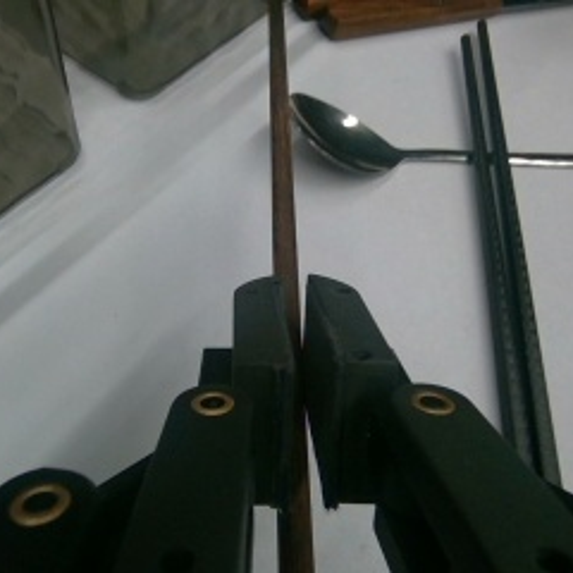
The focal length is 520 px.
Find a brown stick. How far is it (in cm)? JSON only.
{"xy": [294, 516], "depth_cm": 8.3}
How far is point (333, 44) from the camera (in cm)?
24.0
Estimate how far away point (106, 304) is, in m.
0.163
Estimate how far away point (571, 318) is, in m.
0.178
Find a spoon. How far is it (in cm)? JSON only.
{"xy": [347, 142], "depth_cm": 19.5}
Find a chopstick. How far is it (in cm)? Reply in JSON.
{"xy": [526, 416], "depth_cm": 15.5}
